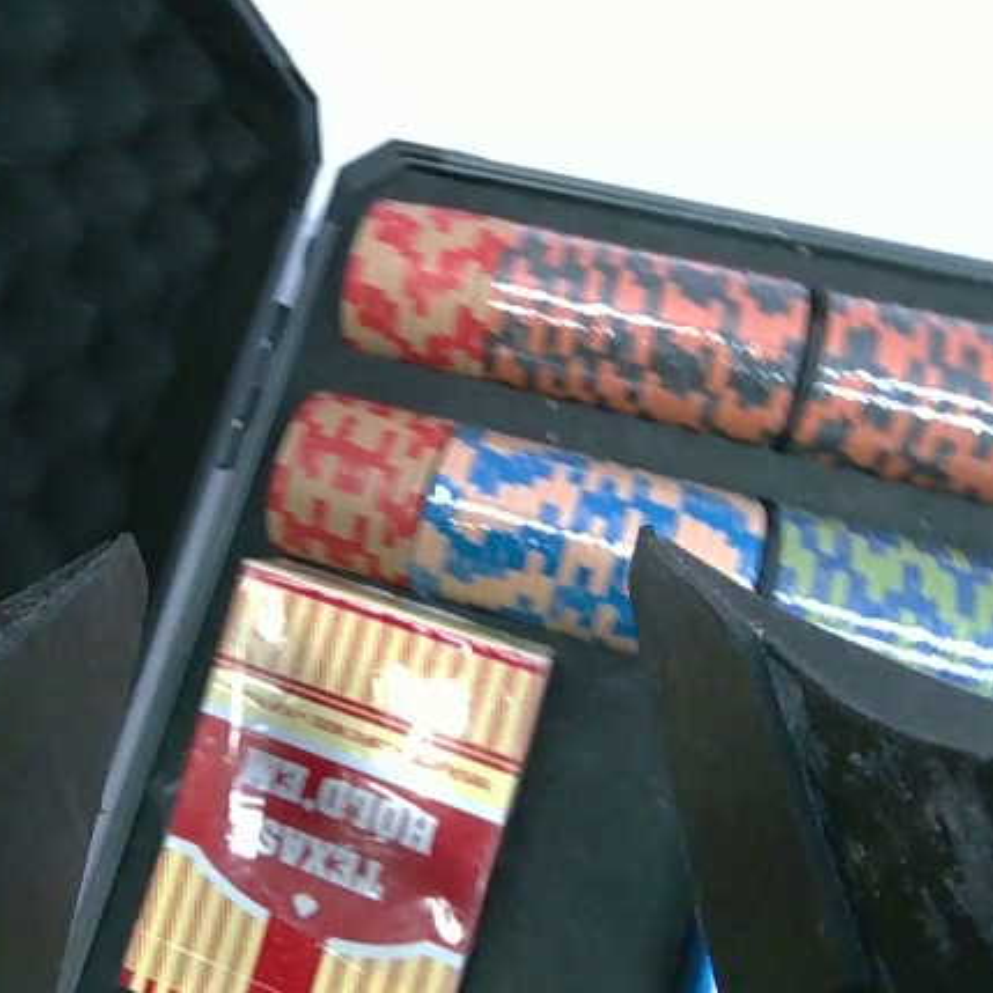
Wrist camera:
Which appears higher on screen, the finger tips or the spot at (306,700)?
The finger tips

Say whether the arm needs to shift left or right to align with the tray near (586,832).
Right

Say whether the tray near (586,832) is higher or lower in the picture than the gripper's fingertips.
Lower

